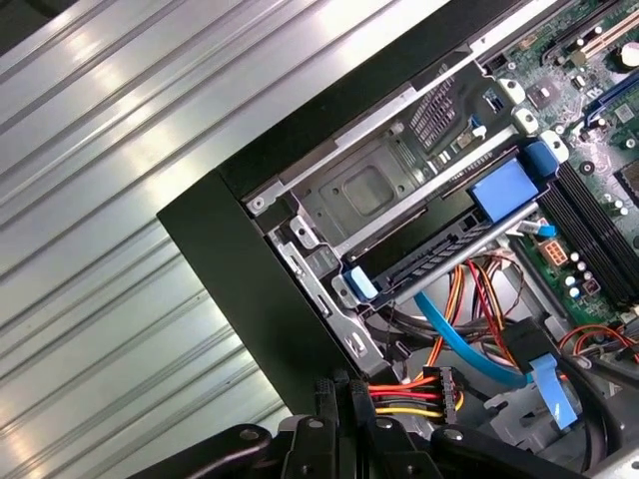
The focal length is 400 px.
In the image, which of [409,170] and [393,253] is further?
[409,170]

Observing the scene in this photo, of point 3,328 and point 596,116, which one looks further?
point 3,328

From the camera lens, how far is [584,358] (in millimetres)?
295

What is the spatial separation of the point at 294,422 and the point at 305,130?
12.5 cm

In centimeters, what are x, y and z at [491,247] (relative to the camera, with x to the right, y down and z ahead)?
(15.0, 0.3, 34.2)

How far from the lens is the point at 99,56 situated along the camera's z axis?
0.371 meters

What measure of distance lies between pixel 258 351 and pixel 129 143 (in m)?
0.281

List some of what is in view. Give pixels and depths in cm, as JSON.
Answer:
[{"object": "disk", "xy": [439, 244], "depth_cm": 19.8}]

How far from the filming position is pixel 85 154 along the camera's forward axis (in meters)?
0.371

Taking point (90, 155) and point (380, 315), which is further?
point (90, 155)

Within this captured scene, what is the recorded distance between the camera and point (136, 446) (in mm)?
364

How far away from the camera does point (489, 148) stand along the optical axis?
19.7 cm

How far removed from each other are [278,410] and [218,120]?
273mm

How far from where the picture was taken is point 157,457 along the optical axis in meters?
0.363

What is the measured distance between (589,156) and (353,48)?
0.738 ft

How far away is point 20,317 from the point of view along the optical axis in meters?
0.373

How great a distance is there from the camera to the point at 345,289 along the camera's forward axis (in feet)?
0.638

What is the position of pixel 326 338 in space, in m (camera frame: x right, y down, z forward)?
(0.003, 0.043, 0.180)
